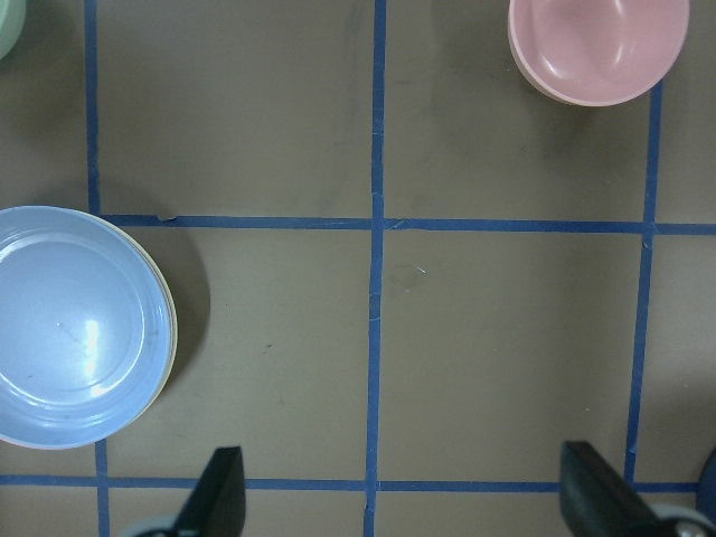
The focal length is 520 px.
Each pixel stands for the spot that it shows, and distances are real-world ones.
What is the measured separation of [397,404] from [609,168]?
281mm

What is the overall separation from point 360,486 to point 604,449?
228 millimetres

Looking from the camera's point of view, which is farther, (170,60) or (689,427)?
(689,427)

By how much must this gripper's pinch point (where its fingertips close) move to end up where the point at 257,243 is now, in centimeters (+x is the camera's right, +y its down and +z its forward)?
(-10.5, -7.9, 29.6)

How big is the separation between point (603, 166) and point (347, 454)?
34.6cm

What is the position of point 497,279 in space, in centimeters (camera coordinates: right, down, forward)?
(11.8, 1.3, 46.0)

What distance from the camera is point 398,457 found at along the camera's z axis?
0.475 meters

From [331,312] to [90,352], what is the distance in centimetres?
21.5

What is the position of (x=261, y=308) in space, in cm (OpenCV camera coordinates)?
(-9.2, 3.8, 46.0)

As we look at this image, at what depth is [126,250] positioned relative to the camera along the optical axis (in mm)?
427

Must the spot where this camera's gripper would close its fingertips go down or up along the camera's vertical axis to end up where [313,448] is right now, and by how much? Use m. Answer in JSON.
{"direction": "down", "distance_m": 0.107}

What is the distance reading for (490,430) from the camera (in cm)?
47.4

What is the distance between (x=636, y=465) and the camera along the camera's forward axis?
480 millimetres

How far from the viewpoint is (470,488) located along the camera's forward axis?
18.82 inches

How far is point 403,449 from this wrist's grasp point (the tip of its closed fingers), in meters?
0.334

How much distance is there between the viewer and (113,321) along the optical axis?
450 millimetres

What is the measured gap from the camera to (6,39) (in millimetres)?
409

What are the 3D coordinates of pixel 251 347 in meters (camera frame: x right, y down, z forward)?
(-0.102, 0.074, 0.463)

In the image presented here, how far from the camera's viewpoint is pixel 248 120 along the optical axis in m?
0.446

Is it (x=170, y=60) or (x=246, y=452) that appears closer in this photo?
(x=170, y=60)

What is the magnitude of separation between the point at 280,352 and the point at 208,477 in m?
0.341

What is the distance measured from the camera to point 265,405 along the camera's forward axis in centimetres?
46.9

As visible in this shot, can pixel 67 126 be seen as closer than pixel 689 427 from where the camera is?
Yes

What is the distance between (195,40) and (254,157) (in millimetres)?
109

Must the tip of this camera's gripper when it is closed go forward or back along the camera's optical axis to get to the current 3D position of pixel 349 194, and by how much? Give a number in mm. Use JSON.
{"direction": "forward", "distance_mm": 293}
